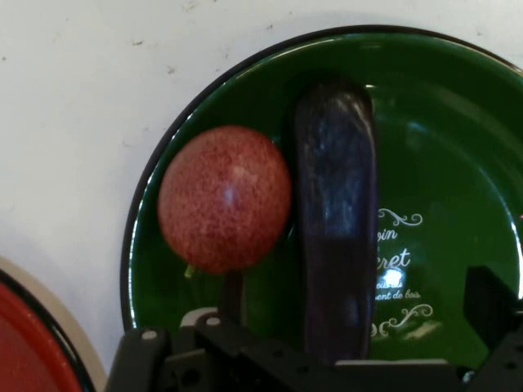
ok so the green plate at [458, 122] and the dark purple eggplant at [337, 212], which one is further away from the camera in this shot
The green plate is the more distant one.
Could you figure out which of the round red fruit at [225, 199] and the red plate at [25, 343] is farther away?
The red plate is the more distant one.
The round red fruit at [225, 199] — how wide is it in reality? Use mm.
Something like 63 millimeters.
